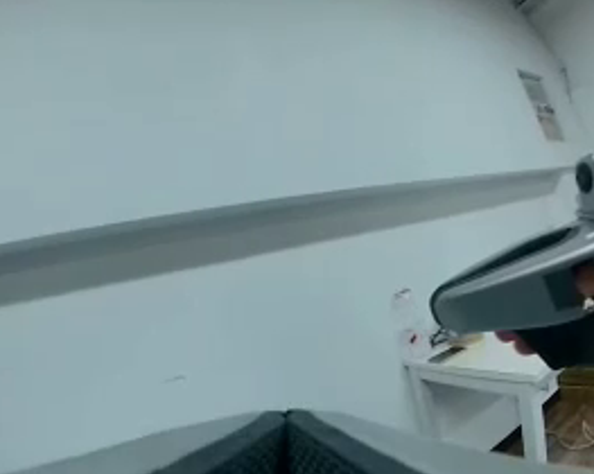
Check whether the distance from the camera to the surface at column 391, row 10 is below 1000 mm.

Nope.

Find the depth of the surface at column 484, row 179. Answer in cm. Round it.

Estimated at 178 cm.

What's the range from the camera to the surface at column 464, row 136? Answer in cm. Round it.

161 cm, roughly.

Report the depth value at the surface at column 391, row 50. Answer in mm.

Close to 1561 mm.

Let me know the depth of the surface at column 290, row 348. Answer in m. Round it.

1.18 m, roughly.

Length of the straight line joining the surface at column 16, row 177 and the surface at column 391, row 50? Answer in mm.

1661 mm or so.

